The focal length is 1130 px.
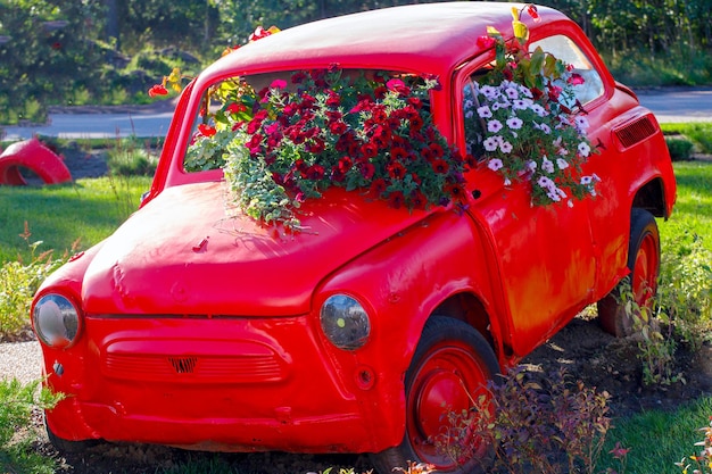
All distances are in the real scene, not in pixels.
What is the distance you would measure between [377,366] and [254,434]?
1.81 feet

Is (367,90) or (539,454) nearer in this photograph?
(539,454)

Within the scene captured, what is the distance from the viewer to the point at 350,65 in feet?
16.9

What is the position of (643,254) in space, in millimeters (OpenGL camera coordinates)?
(1678, -100, -6621)

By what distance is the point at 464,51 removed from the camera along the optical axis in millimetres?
5207

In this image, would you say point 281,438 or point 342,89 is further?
point 342,89

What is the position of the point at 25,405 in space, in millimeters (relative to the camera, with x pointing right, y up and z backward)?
(-1239, -631, -4250)

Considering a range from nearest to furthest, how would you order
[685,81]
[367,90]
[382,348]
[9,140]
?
1. [382,348]
2. [367,90]
3. [9,140]
4. [685,81]

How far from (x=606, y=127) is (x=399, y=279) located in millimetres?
2306

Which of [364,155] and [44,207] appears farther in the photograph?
[44,207]

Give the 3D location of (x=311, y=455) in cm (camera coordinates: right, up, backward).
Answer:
(-19, -94, -487)

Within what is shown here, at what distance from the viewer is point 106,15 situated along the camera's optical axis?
3089 cm

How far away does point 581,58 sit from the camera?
21.1ft

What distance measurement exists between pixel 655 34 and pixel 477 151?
1790 centimetres

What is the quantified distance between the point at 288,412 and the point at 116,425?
76 cm

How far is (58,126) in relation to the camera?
19.5 metres

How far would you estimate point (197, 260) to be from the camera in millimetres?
4344

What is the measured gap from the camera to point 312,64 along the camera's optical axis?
5.25 meters

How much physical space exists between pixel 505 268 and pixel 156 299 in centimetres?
152

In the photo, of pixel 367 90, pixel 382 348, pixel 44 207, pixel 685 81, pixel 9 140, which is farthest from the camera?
pixel 685 81

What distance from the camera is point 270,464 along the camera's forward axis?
191 inches

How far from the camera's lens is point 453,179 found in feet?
15.4

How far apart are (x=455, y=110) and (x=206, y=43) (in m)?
28.4
